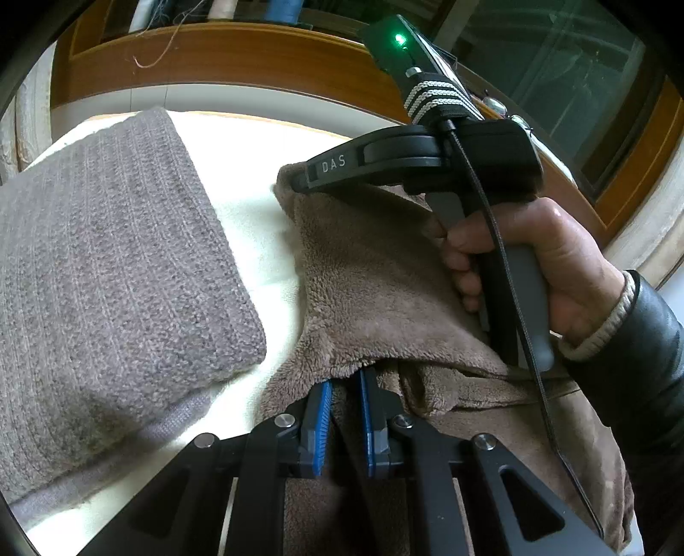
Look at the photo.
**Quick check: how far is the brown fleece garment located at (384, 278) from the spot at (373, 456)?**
The distance is about 3.7 inches.

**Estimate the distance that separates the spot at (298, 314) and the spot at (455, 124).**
5.0 inches

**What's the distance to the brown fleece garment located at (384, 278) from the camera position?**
Depth: 5.5 inches.

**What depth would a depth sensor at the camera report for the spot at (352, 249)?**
Estimated at 5.8 inches.

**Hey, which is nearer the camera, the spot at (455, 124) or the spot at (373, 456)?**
The spot at (373, 456) is closer.

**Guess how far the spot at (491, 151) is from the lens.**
About 3.5 inches from the camera.

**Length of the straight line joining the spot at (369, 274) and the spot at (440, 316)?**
Close to 1.8 inches.

